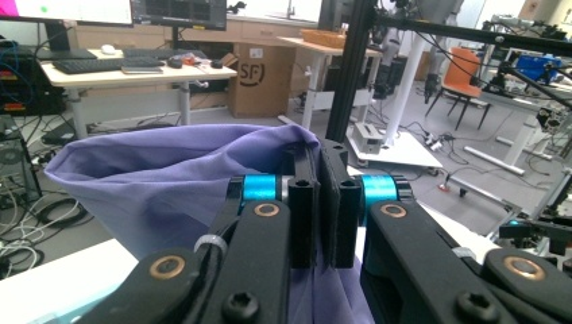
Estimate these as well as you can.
[request] What's the camera depth reading for the point at (157, 33)?
[reply] The point at (157, 33) is at a depth of 6.8 feet.
[request] Are the camera and the point at (471, 110) separated by more than 7.8 feet?
[reply] Yes.
[request] What's the spatial distance between the point at (471, 110) and the point at (157, 33)?
[reply] Measured in 3D, the distance from the point at (471, 110) to the point at (157, 33) is 13.0 feet.
[request] i need the depth for the point at (553, 154)
[reply] The distance between the lens and the point at (553, 154) is 9.2 feet.
[request] which of the point at (315, 57) and the point at (359, 116) does the camera see from farther away
[reply] Of the point at (315, 57) and the point at (359, 116), the one farther from the camera is the point at (359, 116).
[request] Is the point at (514, 162) or is the point at (27, 193) the farther one from the camera?
[reply] Of the point at (514, 162) and the point at (27, 193), the camera is farther from the point at (514, 162).
